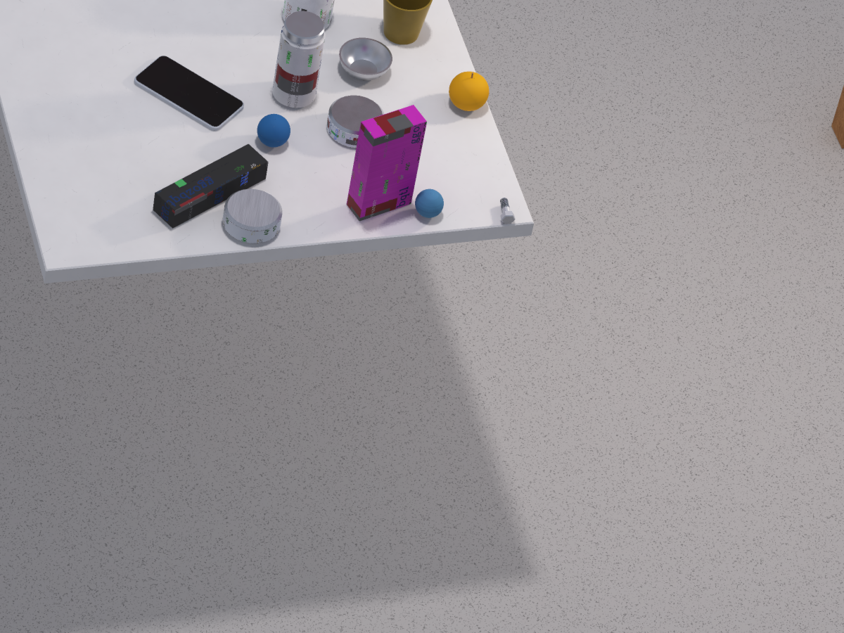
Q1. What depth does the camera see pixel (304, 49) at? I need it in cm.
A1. Roughly 562 centimeters.

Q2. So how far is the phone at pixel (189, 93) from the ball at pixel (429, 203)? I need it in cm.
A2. Roughly 42 centimeters.

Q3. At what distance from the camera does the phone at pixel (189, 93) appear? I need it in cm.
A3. Roughly 569 centimeters.

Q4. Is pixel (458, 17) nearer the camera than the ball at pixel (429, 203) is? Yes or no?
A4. No.

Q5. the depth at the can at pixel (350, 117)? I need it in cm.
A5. Roughly 566 centimeters.

